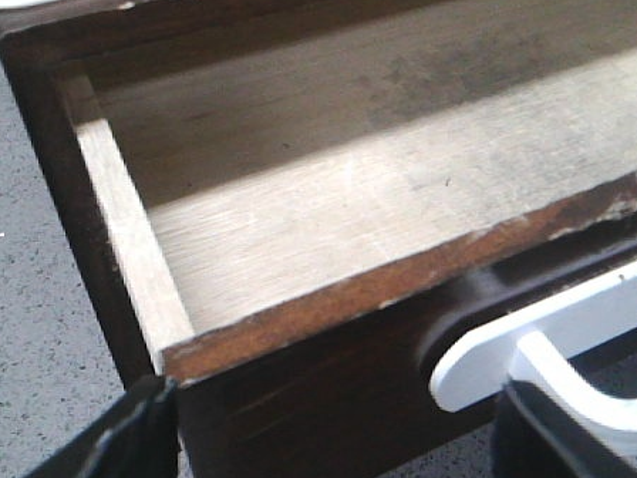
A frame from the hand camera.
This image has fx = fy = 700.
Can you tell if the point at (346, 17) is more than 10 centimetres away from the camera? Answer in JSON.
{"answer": true}
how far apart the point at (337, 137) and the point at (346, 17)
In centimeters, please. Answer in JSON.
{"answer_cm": 9.3}
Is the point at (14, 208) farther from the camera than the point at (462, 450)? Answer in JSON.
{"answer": true}
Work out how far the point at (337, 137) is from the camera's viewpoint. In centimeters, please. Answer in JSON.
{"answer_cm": 28.4}
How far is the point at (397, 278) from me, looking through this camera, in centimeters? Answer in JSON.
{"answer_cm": 13.8}
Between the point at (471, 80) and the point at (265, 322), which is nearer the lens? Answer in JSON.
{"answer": "point at (265, 322)"}
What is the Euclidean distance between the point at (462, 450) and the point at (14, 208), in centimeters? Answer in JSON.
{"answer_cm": 29.5}
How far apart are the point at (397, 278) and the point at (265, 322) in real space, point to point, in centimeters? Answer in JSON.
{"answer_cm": 2.8}
